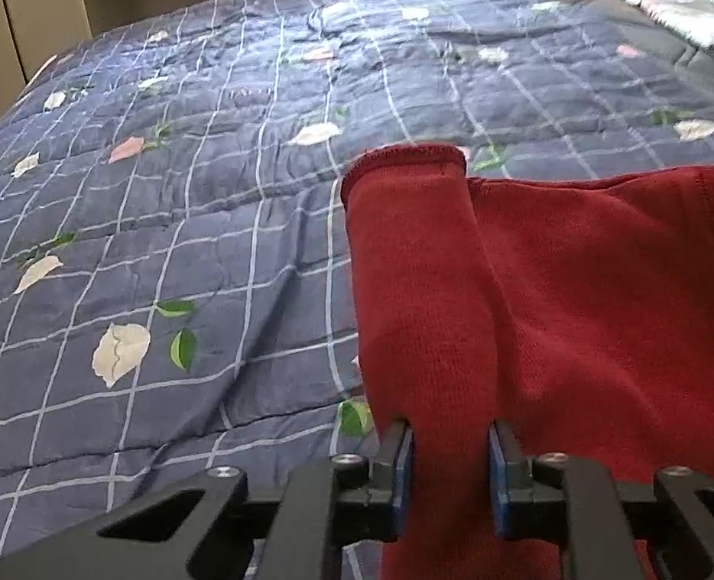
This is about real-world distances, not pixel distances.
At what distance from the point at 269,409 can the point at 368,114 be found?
0.345 m

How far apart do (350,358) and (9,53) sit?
73.98 inches

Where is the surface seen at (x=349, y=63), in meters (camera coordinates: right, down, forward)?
(-0.016, -0.286, 0.679)

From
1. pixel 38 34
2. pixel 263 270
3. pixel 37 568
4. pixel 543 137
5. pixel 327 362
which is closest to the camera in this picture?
pixel 37 568

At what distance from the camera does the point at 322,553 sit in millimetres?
73

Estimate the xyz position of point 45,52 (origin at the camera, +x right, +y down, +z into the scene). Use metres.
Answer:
(-1.064, -0.769, 1.556)

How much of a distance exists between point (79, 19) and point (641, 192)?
1.848 meters

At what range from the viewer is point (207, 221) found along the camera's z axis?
450 millimetres

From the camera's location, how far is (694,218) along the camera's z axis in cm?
21.5

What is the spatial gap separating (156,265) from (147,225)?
0.068 m

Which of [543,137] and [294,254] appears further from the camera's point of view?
[543,137]

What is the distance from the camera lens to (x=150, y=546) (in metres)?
0.072

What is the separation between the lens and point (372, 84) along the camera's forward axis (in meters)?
0.605

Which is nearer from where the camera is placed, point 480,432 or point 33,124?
point 480,432

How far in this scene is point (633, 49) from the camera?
1.992ft

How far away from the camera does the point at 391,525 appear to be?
101 mm

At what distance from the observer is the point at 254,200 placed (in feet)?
1.519

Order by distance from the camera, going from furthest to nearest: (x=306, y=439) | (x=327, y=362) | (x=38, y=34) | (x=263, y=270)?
1. (x=38, y=34)
2. (x=263, y=270)
3. (x=327, y=362)
4. (x=306, y=439)

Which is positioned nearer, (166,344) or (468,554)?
(468,554)

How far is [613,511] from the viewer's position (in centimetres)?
7.7

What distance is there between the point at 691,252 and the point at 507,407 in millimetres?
121

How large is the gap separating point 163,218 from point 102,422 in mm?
211

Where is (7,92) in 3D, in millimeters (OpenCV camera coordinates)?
(-1234, -665, 1599)
